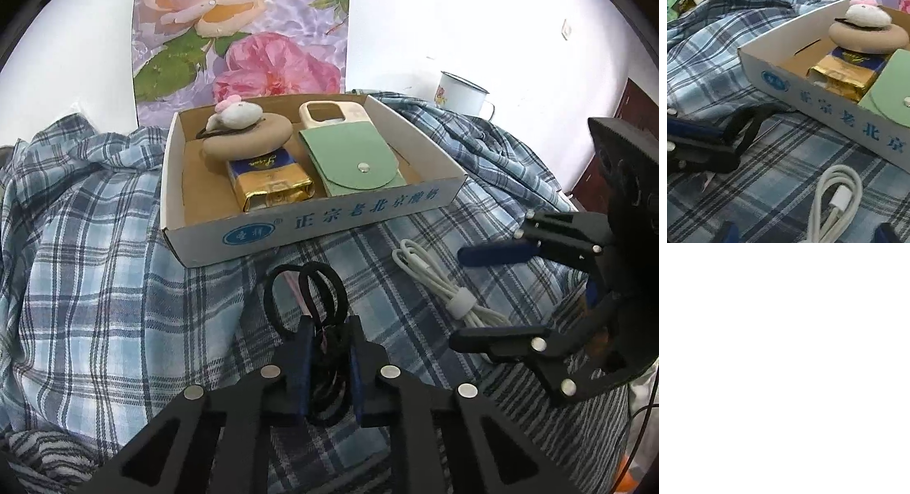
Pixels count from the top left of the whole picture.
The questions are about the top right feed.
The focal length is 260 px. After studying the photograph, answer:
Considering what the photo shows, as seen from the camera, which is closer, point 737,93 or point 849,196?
point 849,196

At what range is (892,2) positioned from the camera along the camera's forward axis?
12.73 inches

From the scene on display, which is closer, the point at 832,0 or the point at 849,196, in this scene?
the point at 849,196

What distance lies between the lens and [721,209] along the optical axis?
0.153 metres

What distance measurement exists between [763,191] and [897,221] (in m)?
0.087

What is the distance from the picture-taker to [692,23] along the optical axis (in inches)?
14.22

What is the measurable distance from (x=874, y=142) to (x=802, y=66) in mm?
128

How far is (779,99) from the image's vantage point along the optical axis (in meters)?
0.220

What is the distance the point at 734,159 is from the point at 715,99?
0.097 metres

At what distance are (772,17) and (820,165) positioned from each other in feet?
0.861

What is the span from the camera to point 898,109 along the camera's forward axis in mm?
167

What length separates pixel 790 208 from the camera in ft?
0.487

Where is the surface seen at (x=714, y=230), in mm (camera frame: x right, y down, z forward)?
(-47, 66, 142)

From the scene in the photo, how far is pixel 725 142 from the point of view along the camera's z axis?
17.4 cm

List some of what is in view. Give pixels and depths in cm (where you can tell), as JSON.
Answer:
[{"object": "box", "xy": [867, 128], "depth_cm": 15.9}, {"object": "coiled white cable", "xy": [838, 198]}]

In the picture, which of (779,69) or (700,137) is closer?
(700,137)

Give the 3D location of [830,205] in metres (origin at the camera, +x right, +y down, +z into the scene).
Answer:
(0.023, 0.046, 0.135)

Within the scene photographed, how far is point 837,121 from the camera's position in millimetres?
179
